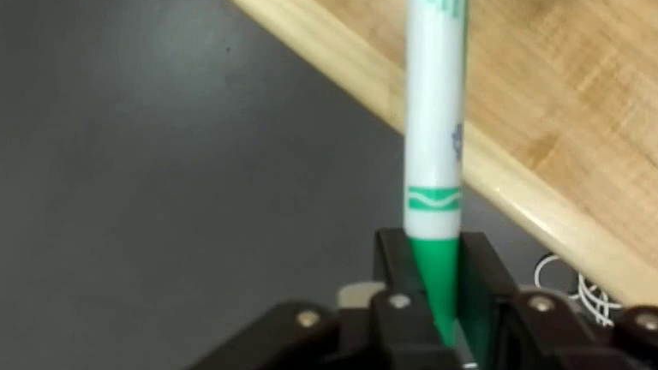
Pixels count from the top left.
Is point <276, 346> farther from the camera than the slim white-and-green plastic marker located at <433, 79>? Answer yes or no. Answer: no
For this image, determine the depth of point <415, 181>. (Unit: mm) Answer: The camera is 154 millimeters from point <415, 181>.
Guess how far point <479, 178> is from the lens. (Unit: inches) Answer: 10.3 inches.
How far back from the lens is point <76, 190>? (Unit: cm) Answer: I'd say 121.1 centimeters.
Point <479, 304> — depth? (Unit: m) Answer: Close to 0.146 meters.
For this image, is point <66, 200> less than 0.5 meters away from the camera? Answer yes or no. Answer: no
